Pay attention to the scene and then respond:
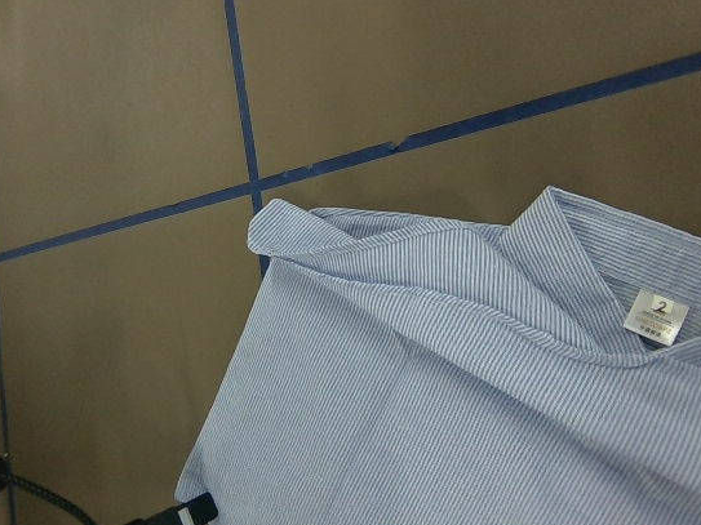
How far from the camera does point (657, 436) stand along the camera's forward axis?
335 millimetres

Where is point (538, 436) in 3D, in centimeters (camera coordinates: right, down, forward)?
(10.9, 10.1, 35.1)

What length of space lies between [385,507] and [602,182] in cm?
25.0

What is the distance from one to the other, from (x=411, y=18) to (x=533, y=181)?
5.67 inches

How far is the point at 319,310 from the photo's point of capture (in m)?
0.437

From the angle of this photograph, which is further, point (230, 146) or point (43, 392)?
point (43, 392)

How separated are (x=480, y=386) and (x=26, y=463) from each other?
1.743ft

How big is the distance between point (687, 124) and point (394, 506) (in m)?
0.293

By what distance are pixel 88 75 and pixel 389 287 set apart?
40.2cm

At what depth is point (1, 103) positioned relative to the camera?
67.0 cm

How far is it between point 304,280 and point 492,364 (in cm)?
15.2

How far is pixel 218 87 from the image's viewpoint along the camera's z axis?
50.0 cm

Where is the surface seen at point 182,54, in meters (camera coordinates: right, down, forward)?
(-0.149, -0.185, 0.522)

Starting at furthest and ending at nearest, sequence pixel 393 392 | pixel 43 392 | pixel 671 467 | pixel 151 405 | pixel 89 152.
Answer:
pixel 43 392, pixel 89 152, pixel 151 405, pixel 393 392, pixel 671 467

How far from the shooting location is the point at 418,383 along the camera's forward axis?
1.299ft

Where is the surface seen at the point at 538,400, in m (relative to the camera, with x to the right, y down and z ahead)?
(0.108, 0.079, 0.347)

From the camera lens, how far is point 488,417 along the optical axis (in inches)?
14.46

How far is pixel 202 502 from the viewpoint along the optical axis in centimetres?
47.6

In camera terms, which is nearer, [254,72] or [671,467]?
[671,467]

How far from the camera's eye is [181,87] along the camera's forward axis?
0.522 m

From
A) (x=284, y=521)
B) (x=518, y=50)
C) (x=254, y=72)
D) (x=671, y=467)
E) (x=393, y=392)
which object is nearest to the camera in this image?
(x=671, y=467)

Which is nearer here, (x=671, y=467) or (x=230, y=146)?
(x=671, y=467)

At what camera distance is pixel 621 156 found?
34.5cm
